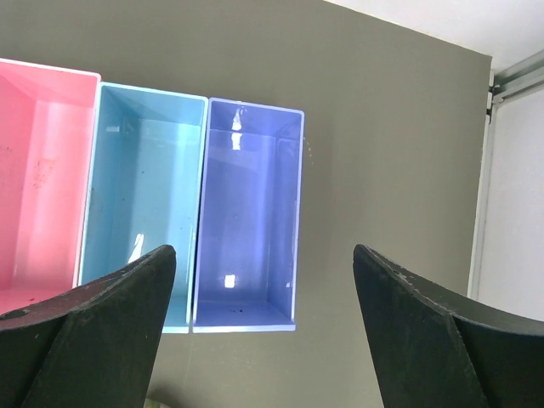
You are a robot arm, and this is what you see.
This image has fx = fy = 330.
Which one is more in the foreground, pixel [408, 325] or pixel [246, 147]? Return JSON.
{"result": "pixel [408, 325]"}
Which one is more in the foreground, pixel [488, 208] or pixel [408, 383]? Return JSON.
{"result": "pixel [408, 383]"}
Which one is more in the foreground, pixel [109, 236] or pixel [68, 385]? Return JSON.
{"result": "pixel [68, 385]"}
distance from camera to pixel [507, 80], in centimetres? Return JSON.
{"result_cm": 41.3}
